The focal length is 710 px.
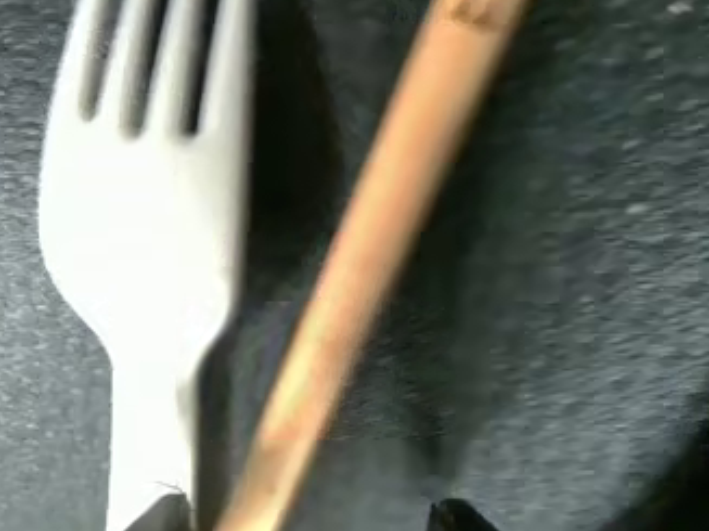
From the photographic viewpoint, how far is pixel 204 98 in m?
0.08

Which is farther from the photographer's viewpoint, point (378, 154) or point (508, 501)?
point (508, 501)

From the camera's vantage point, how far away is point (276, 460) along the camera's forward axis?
10.2 cm

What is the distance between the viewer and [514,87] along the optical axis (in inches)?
3.00

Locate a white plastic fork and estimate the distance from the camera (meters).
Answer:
(150, 189), 0.086 meters

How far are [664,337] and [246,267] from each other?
0.05m

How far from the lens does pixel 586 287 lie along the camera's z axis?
0.09 meters

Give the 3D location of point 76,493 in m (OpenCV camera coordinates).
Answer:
(-0.048, 0.040, 0.119)

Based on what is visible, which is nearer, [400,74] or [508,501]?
[400,74]

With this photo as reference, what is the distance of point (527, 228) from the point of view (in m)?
0.08

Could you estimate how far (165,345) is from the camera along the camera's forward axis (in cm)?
9.6

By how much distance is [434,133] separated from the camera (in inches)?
3.06

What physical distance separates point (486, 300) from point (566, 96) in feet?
0.09

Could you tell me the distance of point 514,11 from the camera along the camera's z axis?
0.07 metres

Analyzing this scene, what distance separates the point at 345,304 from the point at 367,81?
27 millimetres

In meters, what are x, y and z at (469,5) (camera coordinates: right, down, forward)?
(0.012, -0.027, 0.074)

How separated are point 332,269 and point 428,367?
0.02 meters
